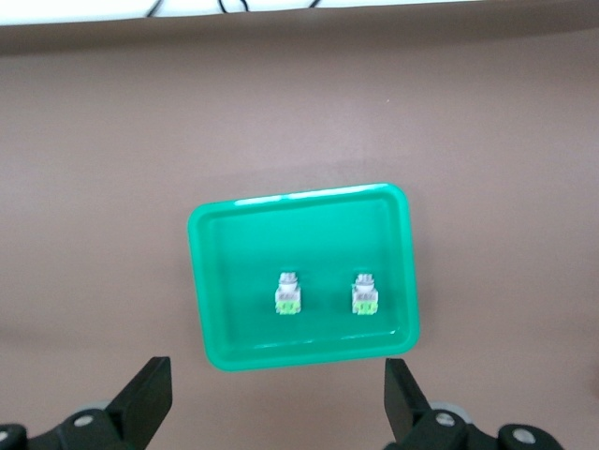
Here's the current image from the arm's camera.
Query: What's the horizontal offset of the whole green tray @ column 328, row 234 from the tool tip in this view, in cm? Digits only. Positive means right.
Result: 5
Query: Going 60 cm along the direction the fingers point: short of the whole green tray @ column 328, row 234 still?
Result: No.
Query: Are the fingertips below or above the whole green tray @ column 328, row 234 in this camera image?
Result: Below.
